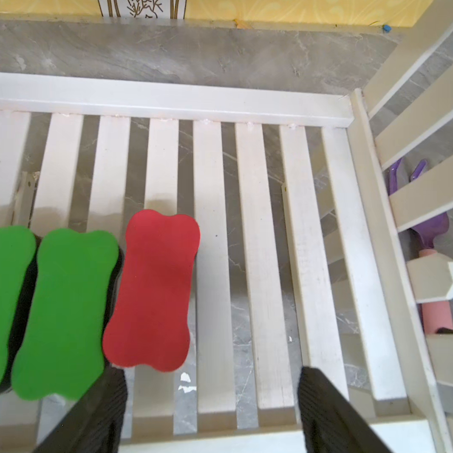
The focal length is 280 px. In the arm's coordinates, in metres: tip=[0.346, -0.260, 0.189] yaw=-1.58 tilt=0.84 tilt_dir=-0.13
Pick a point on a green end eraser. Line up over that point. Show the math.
Green end eraser: pixel (59, 358)
Spot straight below the gripper: (194, 368)
Gap right in the image ≈ -0.060 m
Gap up in the image ≈ 0.005 m
Image right, in the arm's axes = (cos(yaw), sin(yaw)) = (cos(-1.58), sin(-1.58)) = (-0.009, -1.000)
Image up, in the arm's axes = (-sin(yaw), cos(yaw)) = (1.000, -0.009)
Move = gap right · image right + gap up · image up = -0.060 · (-0.009, -1.000) + 0.005 · (1.000, -0.009) = (0.006, 0.060) m
Goal = tip + move = (0.346, -0.260) + (0.006, 0.060) = (0.352, -0.200) m
Length of the move = √(0.006² + 0.060²) = 0.060 m
Lined up already (within 0.02 m)? 0.060 ≥ 0.02, so no
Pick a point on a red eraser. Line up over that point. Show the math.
Red eraser: pixel (147, 328)
Spot straight below the gripper: (194, 368)
Gap right in the image ≈ -0.023 m
Gap up in the image ≈ 0.017 m
Image right, in the arm's axes = (cos(yaw), sin(yaw)) = (cos(-1.58), sin(-1.58)) = (-0.009, -1.000)
Image up, in the arm's axes = (-sin(yaw), cos(yaw)) = (1.000, -0.009)
Move = gap right · image right + gap up · image up = -0.023 · (-0.009, -1.000) + 0.017 · (1.000, -0.009) = (0.017, 0.023) m
Goal = tip + move = (0.346, -0.260) + (0.017, 0.023) = (0.363, -0.237) m
Length of the move = √(0.017² + 0.023²) = 0.029 m
Lined up already (within 0.02 m)? 0.029 ≥ 0.02, so no
